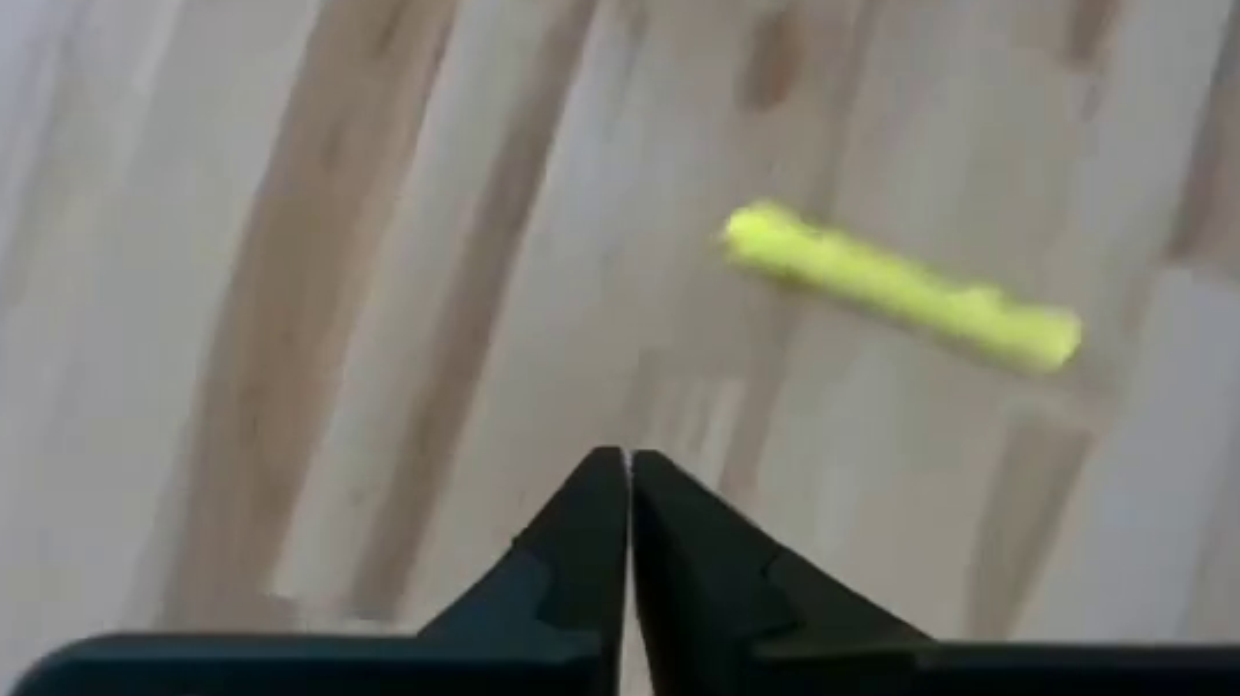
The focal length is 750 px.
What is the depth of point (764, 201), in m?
0.26
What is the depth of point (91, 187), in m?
0.24
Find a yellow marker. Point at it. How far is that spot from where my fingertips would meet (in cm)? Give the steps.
Where the fingertips would meet: at (639, 491), depth: about 11.0 cm
Yellow marker: at (1029, 333), depth: about 24.7 cm
Forward = object depth - fingertip depth = 24.7 - 11.0 = 13.7 cm
Right of the fingertips: about 14.3 cm
Down from the fingertips: about -2.8 cm
Straight-line distance = sqrt(forward^2 + right^2 + down^2) = sqrt(13.7^2 + 14.3^2 + (-2.8)^2) = 20.0 cm
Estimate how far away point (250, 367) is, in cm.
24.6
